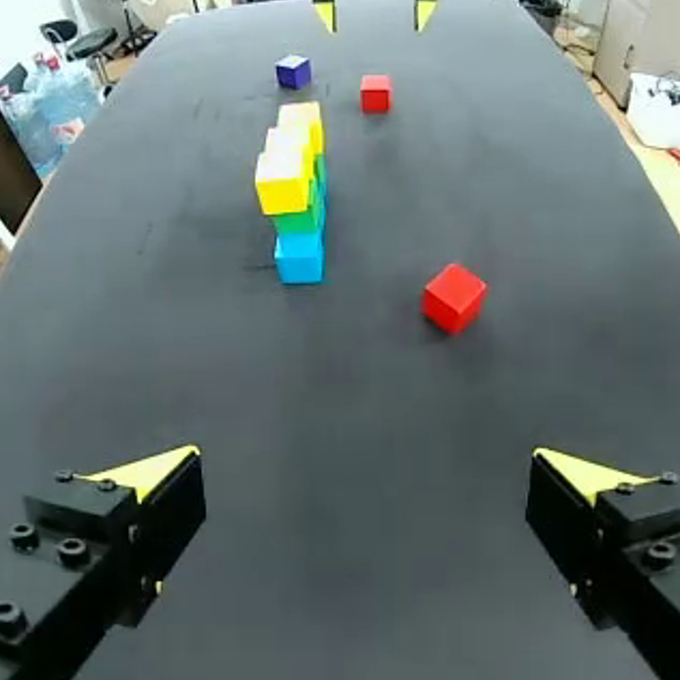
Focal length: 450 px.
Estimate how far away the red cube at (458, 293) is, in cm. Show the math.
Actual span ≈ 4.1 cm
Opposite edges: (432, 320), (474, 278)
Span in the image = √((474 − 432)² + (320 − 278)²) = 59 px
Depth = focal length × actual span / span in the image = 450 × 4.1 / 59 = 31.3 cm
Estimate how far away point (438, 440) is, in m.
0.263
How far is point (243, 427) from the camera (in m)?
0.273
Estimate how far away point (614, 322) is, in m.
0.302
